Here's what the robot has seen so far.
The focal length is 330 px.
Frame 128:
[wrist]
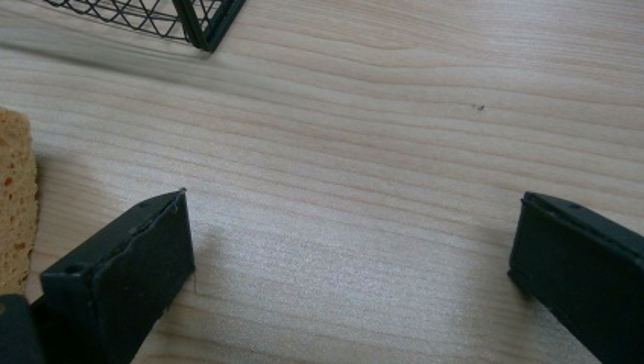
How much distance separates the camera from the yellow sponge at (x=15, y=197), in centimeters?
9.8 cm
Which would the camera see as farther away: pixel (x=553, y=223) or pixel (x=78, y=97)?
pixel (x=78, y=97)
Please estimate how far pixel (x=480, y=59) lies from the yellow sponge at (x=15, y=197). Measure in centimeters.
16.8 cm
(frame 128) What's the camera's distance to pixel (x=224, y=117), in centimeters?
12.1 cm
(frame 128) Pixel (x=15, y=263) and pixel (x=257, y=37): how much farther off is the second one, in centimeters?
4.5 cm
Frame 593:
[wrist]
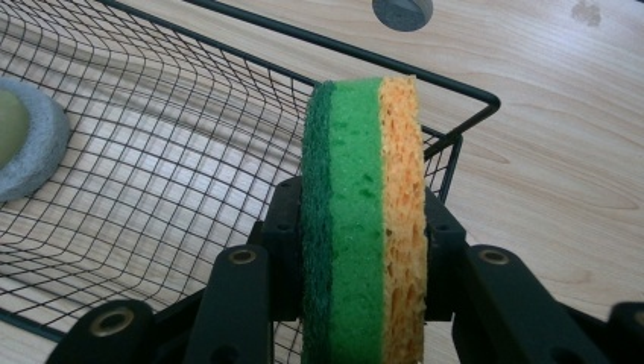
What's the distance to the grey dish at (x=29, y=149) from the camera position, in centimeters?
20.0 cm
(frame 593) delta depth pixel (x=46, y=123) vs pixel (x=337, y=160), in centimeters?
13.7 cm
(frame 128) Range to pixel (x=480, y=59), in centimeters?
13.3 cm
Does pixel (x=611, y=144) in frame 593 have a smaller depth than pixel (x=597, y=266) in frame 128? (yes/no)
no
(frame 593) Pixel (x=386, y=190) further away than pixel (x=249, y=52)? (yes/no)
no
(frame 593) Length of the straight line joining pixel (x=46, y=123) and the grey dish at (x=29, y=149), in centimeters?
1.9 cm
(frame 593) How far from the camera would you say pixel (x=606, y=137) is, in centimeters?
24.6 cm
